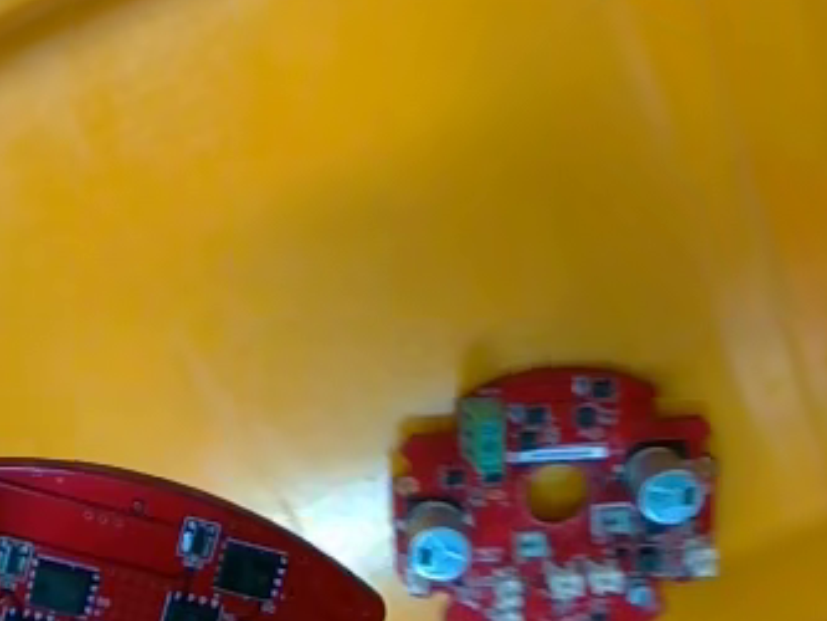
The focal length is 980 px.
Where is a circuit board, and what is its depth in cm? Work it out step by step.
Pixel: (465, 507)
Endpoints: (393, 516), (713, 507)
Size in pixels = sqrt((713 - 393)**2 + (516 - 507)**2) = 320 px
Actual size ~ 9.0 cm
Distance from the camera = focal length * actual size / size in pixels = 980 * 9.0 / 320 = 27.6 cm
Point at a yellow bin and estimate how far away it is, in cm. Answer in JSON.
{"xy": [259, 60], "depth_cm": 22.8}
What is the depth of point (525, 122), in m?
0.235
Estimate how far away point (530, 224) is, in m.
0.246
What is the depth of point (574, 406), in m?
0.266
